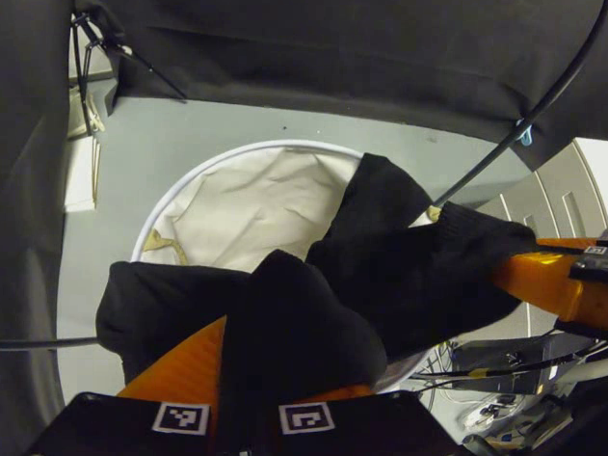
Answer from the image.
Input: How far does the white laundry hamper at (x=247, y=206) lie from the point of view of this shot? Measure in cm.
Output: Depth: 47 cm.
Input: what is distance of the spot at (x=17, y=122) to the camera
Measure in cm.
Output: I'd say 47 cm.
Input: Please tell me whether the spot at (x=337, y=153) or the spot at (x=208, y=96) is farther from the camera.
Output: Looks like the spot at (x=208, y=96).
Input: The spot at (x=89, y=330) — depth? Measure in cm.
Output: About 64 cm.
Input: between the spot at (x=449, y=128) and the spot at (x=82, y=254) which is further from camera
Output: The spot at (x=449, y=128), by depth.
Input: how far is the white laundry hamper at (x=247, y=206) from the spot at (x=89, y=330) in real life
Measure in cm.
Output: Around 63 cm.
